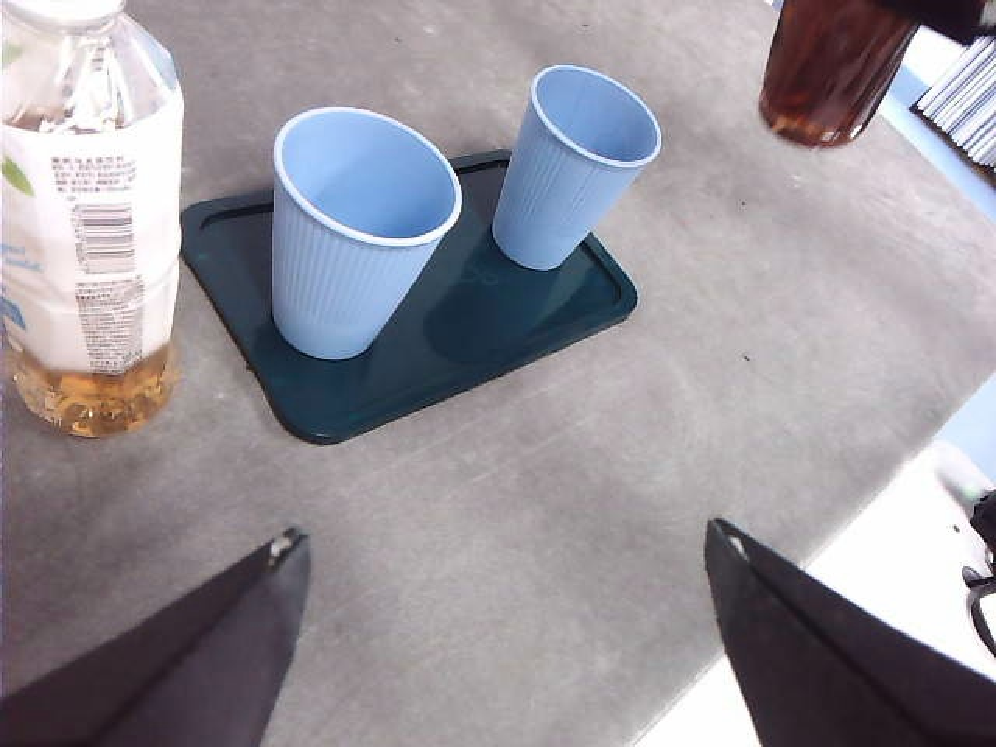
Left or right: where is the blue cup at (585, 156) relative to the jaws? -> Right.
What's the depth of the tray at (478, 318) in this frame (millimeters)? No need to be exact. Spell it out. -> Four hundred forty millimetres.
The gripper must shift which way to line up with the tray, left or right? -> Left.
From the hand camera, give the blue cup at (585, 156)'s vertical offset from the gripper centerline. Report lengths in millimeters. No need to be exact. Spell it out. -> Forty-seven millimetres up.
